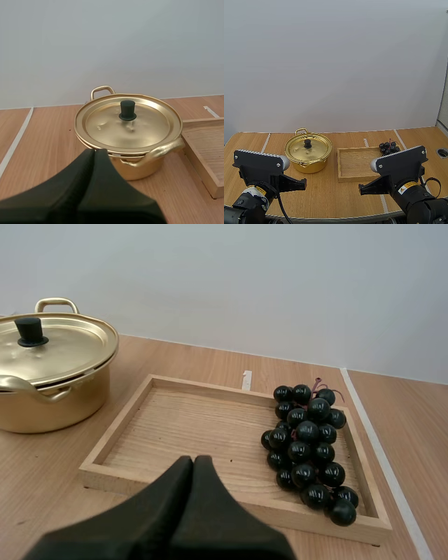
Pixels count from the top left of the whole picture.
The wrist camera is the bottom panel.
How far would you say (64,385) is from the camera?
0.817 ft

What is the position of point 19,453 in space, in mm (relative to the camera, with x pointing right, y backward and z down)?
(-201, -262, 57)

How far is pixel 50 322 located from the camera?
344mm

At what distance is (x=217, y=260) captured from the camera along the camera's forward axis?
0.40m

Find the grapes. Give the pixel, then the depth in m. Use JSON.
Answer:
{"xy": [308, 438], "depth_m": 0.243}

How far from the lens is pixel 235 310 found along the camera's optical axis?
44.2 centimetres

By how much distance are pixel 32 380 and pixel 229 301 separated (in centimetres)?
29.8

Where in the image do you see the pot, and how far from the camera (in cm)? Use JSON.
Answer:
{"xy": [49, 373], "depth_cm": 25.3}

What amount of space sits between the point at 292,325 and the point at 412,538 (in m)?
0.32

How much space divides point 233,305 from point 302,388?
0.21m

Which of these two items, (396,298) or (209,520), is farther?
(396,298)

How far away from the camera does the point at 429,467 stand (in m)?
0.30

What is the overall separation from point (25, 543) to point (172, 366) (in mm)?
279

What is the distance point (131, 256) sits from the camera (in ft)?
1.35

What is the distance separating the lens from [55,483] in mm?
240

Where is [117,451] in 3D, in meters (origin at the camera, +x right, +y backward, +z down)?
(-0.106, -0.265, 0.056)

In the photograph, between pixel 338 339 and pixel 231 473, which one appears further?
pixel 338 339

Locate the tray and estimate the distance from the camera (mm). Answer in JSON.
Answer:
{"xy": [120, 434], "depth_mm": 280}

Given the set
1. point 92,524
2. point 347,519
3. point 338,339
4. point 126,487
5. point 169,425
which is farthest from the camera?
point 338,339

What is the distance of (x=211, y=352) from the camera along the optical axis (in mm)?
472
